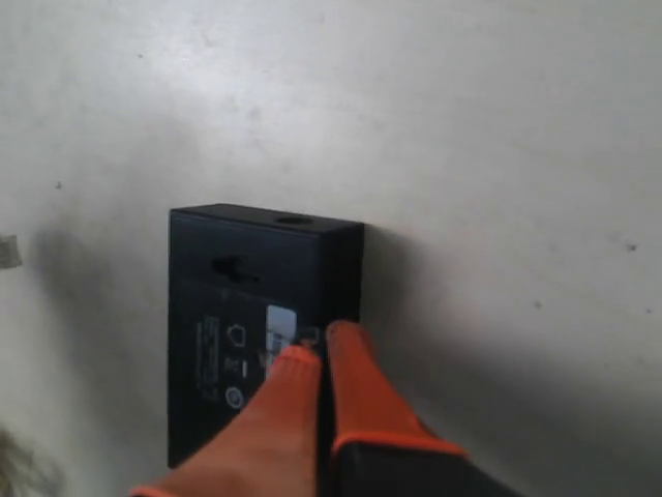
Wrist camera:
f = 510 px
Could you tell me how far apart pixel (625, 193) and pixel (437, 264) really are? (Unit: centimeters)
4.5 cm
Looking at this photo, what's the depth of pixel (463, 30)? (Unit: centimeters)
12.2 cm
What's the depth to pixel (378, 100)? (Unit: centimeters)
13.5 cm
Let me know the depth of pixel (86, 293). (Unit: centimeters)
21.2 cm
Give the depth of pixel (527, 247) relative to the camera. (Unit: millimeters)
120 mm
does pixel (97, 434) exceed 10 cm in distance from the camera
yes
